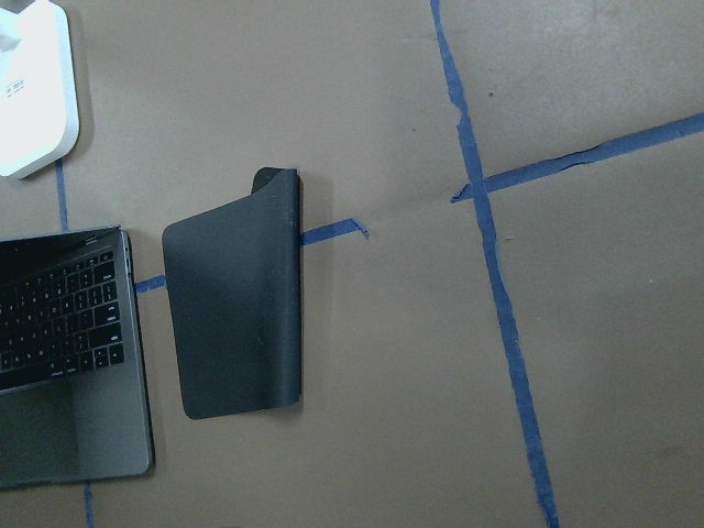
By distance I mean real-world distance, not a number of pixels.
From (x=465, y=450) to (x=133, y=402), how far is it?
282 millimetres

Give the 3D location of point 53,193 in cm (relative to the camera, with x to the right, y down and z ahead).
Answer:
(-30.3, -7.0, 51.3)

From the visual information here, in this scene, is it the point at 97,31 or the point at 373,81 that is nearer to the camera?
the point at 373,81

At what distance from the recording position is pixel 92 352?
459 mm

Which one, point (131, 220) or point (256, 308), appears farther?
point (131, 220)

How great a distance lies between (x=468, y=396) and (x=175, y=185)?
0.298m

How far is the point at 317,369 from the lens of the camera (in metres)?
0.369

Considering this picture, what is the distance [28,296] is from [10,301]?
3.1 cm

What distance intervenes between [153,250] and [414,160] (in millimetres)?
246

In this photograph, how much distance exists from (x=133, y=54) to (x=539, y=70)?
1.211 ft

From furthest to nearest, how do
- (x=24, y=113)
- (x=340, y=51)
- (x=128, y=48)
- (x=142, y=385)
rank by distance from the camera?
(x=24, y=113), (x=128, y=48), (x=142, y=385), (x=340, y=51)

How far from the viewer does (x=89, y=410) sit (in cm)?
45.7

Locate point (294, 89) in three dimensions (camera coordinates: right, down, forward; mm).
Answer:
(-46, -134, 396)

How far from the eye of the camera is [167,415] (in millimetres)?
426

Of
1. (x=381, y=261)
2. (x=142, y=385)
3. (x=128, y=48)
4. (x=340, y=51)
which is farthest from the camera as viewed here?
(x=128, y=48)

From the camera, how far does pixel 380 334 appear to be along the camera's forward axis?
1.148ft

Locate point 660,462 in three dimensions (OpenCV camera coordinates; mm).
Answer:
(167, 109, 275)

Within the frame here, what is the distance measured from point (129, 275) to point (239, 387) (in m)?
0.150

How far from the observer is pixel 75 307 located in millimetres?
473

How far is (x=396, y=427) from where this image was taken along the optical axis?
1.115 feet

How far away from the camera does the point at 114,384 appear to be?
0.445m

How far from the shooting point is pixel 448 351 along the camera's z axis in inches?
12.95
